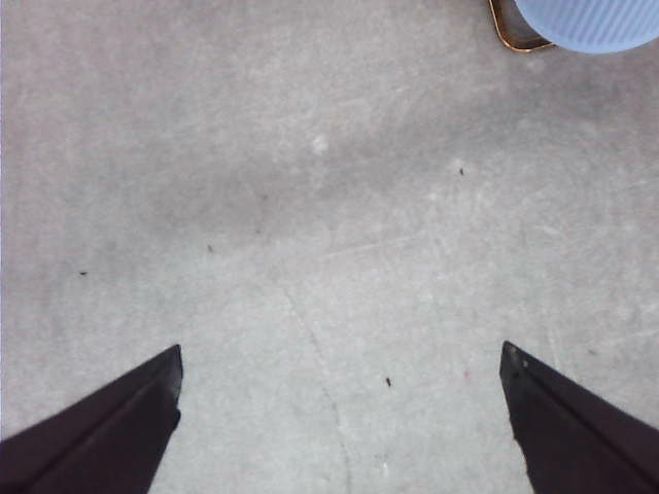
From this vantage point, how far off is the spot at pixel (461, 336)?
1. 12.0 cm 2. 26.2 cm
2. 26.2 cm
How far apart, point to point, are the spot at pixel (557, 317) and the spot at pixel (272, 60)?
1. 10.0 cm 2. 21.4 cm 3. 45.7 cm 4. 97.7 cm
2. 21.4 cm
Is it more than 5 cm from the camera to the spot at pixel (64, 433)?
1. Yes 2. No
1. Yes
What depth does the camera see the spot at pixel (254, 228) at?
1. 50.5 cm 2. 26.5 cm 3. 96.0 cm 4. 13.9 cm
2. 26.5 cm
